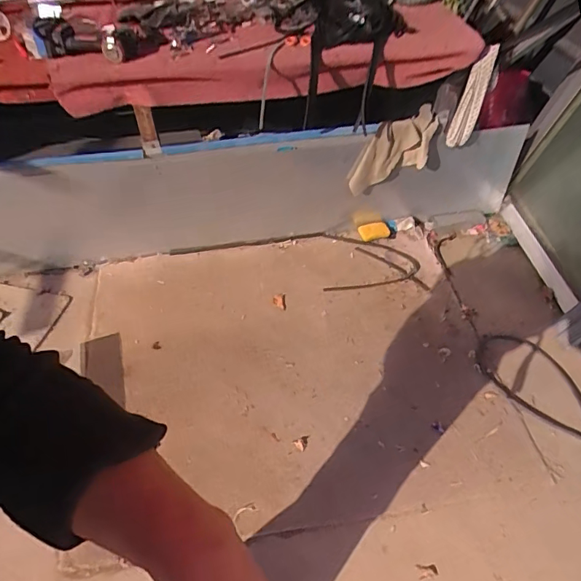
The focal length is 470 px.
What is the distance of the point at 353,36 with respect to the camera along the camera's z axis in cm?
113.5

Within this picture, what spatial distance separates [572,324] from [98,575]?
1.468 metres

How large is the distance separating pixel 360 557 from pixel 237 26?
1299mm

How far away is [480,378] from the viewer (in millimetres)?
1386

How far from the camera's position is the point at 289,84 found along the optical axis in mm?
1225

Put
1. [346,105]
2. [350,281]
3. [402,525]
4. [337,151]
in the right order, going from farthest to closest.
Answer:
[350,281], [337,151], [346,105], [402,525]

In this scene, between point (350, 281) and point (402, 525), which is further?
point (350, 281)

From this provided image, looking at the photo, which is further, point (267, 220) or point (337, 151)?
point (267, 220)

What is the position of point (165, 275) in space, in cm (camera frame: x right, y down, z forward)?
(-44.1, -5.3, 165.2)

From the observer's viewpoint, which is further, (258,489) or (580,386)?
(580,386)

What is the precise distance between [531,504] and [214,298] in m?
1.071

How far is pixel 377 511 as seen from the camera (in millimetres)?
1163

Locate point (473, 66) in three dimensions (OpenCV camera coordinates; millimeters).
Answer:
(493, -604, 1264)

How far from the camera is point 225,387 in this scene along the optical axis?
1.385 meters

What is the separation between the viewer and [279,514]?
3.827 ft

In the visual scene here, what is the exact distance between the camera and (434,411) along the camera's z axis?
1.322 m

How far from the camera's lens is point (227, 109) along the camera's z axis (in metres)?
1.378

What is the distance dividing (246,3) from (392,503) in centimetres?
133.6

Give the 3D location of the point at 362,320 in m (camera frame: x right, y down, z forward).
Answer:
(0.233, 0.096, 1.510)

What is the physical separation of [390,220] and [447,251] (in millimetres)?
233

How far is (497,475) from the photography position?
121.1 cm

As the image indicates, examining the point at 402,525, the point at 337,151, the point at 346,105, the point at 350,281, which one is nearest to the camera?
the point at 402,525

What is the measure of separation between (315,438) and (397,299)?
550 millimetres
